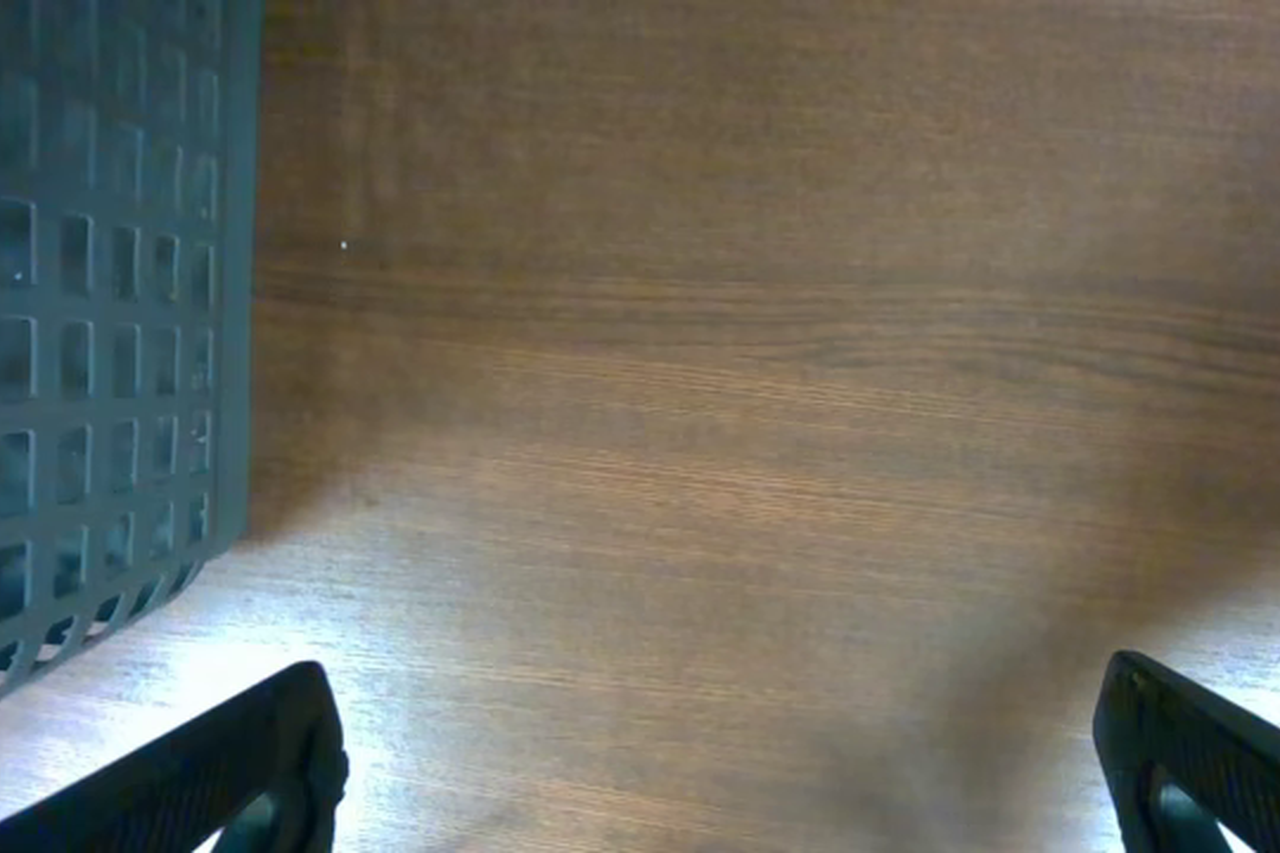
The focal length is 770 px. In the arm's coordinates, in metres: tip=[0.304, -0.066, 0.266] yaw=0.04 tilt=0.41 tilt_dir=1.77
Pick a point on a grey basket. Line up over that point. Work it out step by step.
Grey basket: pixel (107, 81)
Going straight down, the gripper lands at: (761, 470)
Error right in the picture ≈ -0.230 m
Error up in the picture ≈ 0.145 m
Picture right, in the arm's axes = (cos(yaw), sin(yaw)) = (cos(0.04), sin(0.04)) = (0.999, 0.040)
Picture up, in the arm's axes = (-sin(yaw), cos(yaw)) = (-0.040, 0.999)
Move = error right × picture right + error up × picture up = -0.230 × (0.999, 0.040) + 0.145 × (-0.040, 0.999) = (-0.236, 0.136) m
New position = tip + move = (0.304, -0.066) + (-0.236, 0.136) = (0.068, 0.070) m
Distance to move = √((-0.236)² + 0.136²) = 0.272 m
Lined up already (within 0.02 m)? 0.272 ≥ 0.02, so no
